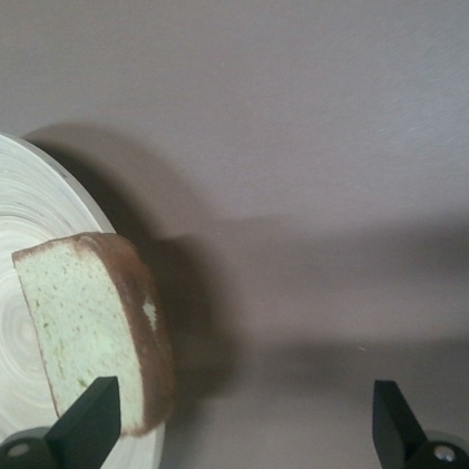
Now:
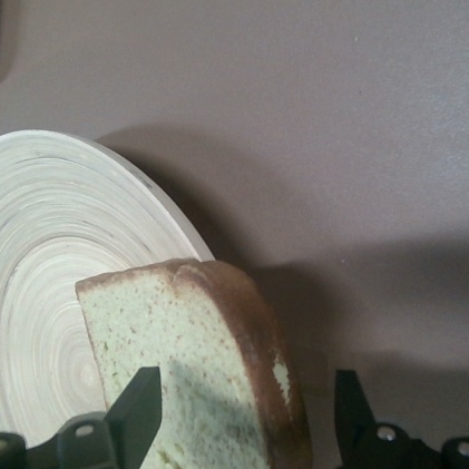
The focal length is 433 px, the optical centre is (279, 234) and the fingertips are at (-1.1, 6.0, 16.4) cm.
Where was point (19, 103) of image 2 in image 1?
out of view
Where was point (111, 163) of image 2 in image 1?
[35, 157]
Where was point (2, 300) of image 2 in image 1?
out of view
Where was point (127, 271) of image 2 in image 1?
[48, 242]
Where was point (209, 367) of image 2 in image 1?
[103, 308]
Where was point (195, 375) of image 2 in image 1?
[95, 316]
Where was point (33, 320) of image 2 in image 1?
out of view
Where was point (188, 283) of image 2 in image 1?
[86, 248]
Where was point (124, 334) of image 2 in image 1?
[49, 292]
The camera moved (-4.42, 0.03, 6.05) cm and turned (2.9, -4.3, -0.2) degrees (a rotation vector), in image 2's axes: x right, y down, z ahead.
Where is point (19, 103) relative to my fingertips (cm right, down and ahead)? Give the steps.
Match in image 1: out of view, so can't triangulate
Depth ≈ 29.5 cm
Right of the camera ≈ -17.9 cm
Down from the camera ≈ -9.1 cm
Offset = (right, down, depth) − fingertips = (-17.9, -9.1, 29.5) − (-1.1, 6.0, 16.4) = (-16.8, -15.1, 13.1) cm
Between the fingers? no
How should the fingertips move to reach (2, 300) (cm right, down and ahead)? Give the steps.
Match in image 1: out of view, so can't triangulate
Depth ≈ 29.4 cm
Right of the camera ≈ -19.0 cm
Down from the camera ≈ 4.5 cm
Offset = (right, down, depth) − fingertips = (-19.0, 4.5, 29.4) − (-1.1, 6.0, 16.4) = (-17.9, -1.5, 13.0) cm
Between the fingers? no
